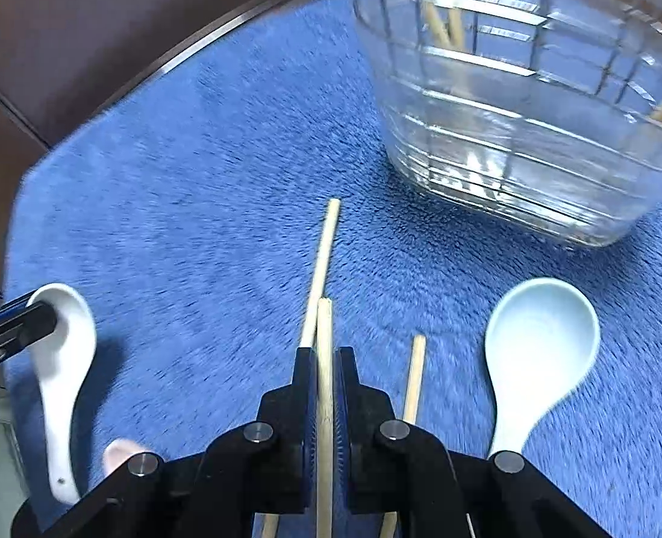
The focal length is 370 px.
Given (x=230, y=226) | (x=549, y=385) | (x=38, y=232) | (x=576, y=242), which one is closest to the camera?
(x=549, y=385)

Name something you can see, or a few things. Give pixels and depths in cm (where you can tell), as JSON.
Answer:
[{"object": "light blue spoon", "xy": [538, 334], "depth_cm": 12.9}, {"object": "clear utensil holder", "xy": [538, 117]}]

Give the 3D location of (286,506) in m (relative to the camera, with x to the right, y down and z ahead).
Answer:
(-0.009, 0.051, 0.068)

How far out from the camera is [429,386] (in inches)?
5.49

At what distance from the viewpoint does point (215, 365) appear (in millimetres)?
160

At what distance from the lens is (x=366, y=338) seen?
6.01 inches

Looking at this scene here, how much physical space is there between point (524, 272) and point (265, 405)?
0.122m

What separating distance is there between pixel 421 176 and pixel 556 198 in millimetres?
62

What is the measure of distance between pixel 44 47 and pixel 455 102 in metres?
0.405

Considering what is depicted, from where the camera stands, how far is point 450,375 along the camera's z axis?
140 mm

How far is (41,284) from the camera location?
205mm

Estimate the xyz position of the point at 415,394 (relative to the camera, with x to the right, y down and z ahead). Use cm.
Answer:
(3.4, 4.9, 13.8)

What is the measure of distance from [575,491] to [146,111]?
1.184 ft

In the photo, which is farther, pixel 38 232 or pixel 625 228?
pixel 38 232

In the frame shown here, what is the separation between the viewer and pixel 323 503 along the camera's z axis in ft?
0.415

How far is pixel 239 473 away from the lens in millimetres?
68

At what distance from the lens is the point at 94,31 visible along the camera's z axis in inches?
10.77

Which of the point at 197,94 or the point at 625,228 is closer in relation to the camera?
the point at 625,228
